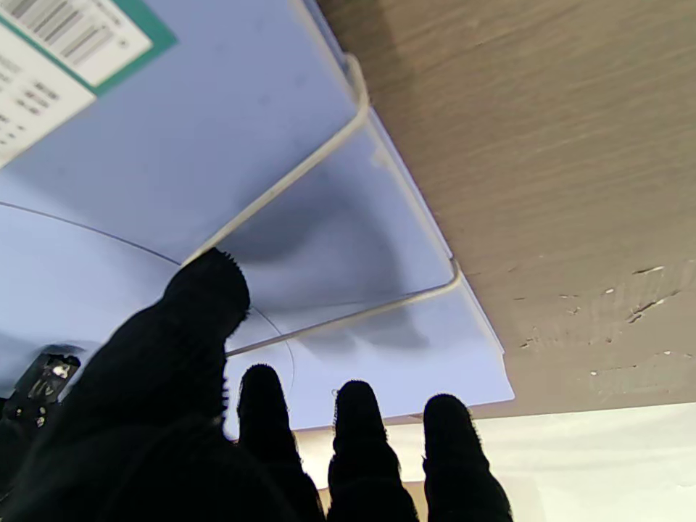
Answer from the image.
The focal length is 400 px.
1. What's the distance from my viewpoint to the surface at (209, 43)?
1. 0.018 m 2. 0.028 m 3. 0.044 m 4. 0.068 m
4
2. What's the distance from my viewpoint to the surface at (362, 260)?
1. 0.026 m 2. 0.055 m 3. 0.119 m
3
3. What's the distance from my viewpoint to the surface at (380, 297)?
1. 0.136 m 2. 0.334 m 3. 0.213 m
1
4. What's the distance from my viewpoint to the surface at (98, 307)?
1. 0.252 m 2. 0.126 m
2
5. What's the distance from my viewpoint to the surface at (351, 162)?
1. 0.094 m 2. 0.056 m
1
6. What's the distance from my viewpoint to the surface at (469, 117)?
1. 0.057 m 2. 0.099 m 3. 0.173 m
2
